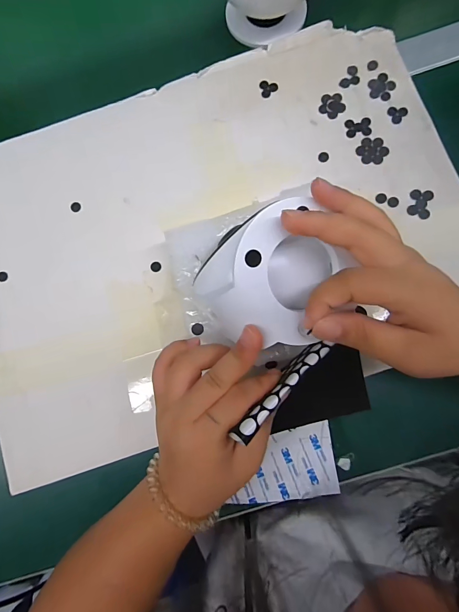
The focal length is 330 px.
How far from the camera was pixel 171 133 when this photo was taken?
351 millimetres

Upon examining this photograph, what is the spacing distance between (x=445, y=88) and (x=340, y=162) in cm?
16.9

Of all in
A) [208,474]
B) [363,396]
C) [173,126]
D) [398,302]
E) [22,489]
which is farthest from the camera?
[173,126]

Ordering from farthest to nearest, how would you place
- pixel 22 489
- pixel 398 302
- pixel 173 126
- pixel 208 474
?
pixel 173 126
pixel 22 489
pixel 208 474
pixel 398 302

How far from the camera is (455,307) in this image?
0.597ft

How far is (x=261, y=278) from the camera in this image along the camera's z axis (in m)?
0.189

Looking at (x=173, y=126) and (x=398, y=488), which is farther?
(x=173, y=126)

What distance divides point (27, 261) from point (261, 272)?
0.273 m

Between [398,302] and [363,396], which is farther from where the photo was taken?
[363,396]

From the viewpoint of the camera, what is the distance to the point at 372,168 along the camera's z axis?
326 millimetres

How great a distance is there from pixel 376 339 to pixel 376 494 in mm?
165

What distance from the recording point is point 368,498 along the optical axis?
269 mm

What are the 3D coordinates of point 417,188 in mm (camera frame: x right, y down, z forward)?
(180, -112, 317)

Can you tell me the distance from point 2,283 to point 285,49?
1.243ft

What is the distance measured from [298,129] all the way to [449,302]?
24.2 centimetres

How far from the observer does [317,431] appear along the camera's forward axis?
0.962 feet

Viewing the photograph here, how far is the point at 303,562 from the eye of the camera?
0.243 metres

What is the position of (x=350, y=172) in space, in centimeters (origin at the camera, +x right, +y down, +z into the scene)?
(11.9, -13.1, 32.6)

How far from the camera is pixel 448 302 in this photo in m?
0.181

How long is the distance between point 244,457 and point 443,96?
0.437m

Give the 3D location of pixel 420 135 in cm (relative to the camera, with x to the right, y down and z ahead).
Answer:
(18.8, -16.8, 32.6)

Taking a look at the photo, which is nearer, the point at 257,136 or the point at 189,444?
the point at 189,444

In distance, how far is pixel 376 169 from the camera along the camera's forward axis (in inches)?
12.83
